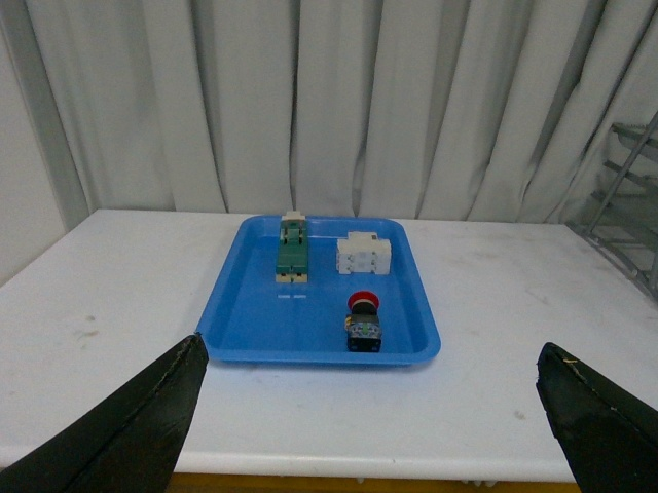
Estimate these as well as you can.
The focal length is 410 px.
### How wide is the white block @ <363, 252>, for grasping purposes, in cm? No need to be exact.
7cm

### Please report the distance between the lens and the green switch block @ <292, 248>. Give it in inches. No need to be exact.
23in

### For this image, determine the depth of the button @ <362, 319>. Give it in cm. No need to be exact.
45cm

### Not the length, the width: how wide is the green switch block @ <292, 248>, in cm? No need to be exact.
4cm

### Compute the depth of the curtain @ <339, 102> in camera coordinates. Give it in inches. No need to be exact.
25in

